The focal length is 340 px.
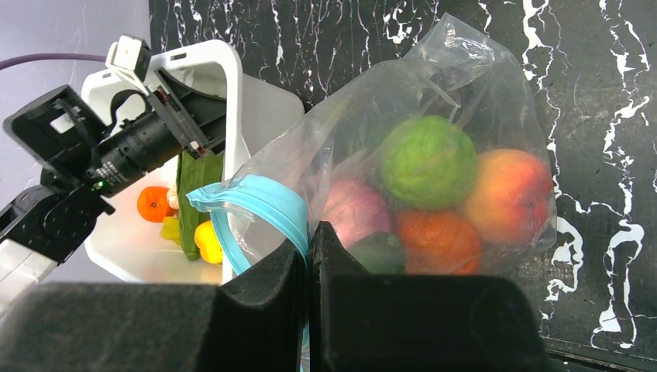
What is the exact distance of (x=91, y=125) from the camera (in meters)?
0.345

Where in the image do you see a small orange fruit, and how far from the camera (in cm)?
(153, 203), 62.7 cm

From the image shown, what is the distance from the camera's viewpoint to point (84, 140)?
1.135ft

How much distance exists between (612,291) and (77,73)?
85.9cm

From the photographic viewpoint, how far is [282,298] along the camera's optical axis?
0.231 feet

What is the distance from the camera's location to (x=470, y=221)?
24.2cm

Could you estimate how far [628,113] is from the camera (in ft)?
0.872

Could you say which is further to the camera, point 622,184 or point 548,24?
point 548,24

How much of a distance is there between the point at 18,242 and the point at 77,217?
0.160ft

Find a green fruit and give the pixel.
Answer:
(428, 161)

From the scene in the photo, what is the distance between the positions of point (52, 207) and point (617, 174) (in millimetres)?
508

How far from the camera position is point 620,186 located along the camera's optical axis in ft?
0.887

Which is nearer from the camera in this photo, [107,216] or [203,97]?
[203,97]

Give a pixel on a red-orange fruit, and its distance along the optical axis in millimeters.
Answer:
(507, 196), 250 millimeters

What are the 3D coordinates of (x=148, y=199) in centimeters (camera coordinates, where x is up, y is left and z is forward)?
(-1.9, 33.9, 62.8)

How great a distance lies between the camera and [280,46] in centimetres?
49.0

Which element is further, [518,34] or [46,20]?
[46,20]

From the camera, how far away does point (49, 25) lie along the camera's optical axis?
1.977 feet

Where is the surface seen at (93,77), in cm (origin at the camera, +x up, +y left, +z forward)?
(17.9, 37.8, 53.4)

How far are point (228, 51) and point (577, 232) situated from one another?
1.189ft
